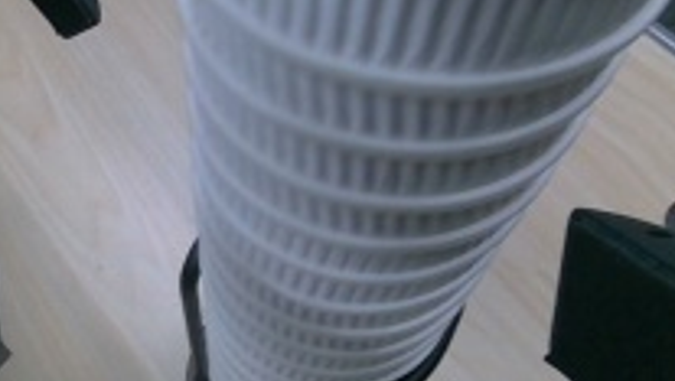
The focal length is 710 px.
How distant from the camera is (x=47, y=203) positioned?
0.376 m

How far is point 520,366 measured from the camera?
1.189 ft

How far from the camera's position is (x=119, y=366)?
33.5 centimetres

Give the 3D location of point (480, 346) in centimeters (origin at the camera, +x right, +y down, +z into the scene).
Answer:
(6.8, 7.7, 36.5)

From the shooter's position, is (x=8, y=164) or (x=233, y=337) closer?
(x=233, y=337)

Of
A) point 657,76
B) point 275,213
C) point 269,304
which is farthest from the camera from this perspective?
point 657,76

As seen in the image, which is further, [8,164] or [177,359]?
[8,164]

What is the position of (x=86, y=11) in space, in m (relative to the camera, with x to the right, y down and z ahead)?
(-0.089, -0.064, 0.241)

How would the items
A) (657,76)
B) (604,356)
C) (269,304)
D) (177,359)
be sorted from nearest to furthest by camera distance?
(604,356)
(269,304)
(177,359)
(657,76)

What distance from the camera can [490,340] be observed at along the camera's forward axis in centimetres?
36.8

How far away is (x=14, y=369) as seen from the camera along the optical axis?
0.327 m

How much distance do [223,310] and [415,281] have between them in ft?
0.222

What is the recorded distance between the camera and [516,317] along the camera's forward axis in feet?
1.232

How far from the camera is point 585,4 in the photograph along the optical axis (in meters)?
0.096

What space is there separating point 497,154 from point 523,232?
294 millimetres

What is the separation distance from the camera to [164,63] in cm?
43.7

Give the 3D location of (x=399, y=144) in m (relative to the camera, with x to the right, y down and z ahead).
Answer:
(0.009, -0.007, 0.111)

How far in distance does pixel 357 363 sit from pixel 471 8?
0.397ft

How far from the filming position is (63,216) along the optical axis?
373 mm

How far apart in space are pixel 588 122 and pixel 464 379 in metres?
0.180

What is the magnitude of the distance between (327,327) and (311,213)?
0.048m

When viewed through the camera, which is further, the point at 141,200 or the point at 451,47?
the point at 141,200

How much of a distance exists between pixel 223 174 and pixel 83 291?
24.7cm
